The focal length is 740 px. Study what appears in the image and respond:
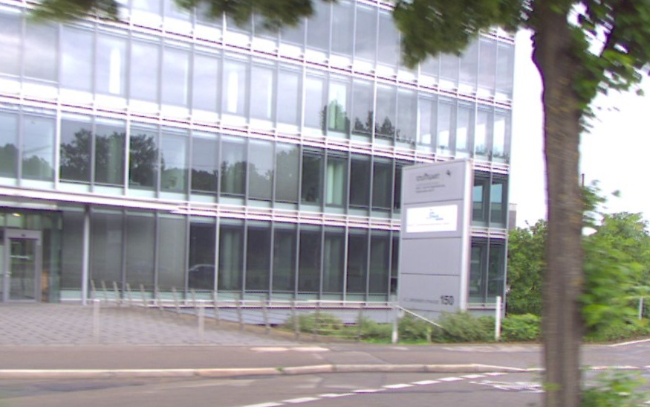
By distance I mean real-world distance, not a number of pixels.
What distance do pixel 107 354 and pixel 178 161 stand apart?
760 inches

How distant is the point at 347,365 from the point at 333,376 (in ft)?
3.53

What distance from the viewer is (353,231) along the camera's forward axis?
120ft

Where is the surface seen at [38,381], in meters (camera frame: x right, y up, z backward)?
(-4.52, -2.67, -11.01)

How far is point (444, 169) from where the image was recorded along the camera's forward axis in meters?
21.3

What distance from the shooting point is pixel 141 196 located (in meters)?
27.2

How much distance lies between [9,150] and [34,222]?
3797 millimetres

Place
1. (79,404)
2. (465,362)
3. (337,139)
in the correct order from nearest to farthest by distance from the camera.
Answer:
(79,404) < (465,362) < (337,139)

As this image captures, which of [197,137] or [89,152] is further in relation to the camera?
[197,137]

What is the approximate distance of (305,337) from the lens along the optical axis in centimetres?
1679

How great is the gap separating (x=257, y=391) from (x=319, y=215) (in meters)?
25.2

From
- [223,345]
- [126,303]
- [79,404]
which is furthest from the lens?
[126,303]

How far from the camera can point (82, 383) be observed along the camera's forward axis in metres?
10.8

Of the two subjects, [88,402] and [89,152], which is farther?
[89,152]

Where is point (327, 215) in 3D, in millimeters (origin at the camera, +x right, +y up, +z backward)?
(62, -568, -35354)

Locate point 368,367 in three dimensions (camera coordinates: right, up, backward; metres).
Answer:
(0.75, -2.79, -12.95)

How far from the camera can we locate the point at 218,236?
31.7m

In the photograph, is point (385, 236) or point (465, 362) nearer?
point (465, 362)

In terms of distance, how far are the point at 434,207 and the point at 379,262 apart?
17008 millimetres

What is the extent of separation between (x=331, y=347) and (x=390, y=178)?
77.3ft

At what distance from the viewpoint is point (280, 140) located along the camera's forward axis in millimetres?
34197

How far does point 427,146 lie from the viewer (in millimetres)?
39727

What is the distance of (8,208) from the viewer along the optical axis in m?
26.6
